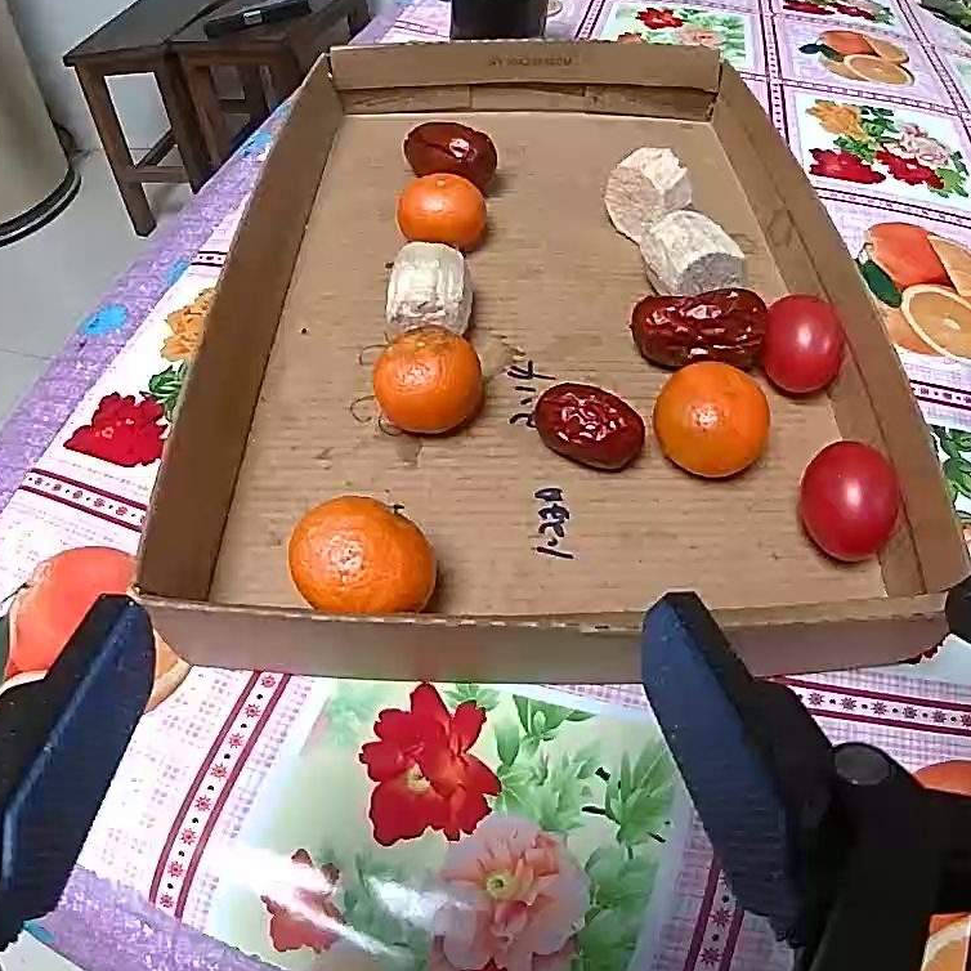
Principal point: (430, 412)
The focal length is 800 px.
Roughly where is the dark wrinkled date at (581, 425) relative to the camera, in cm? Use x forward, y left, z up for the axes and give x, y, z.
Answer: (21.9, -5.2, -0.9)
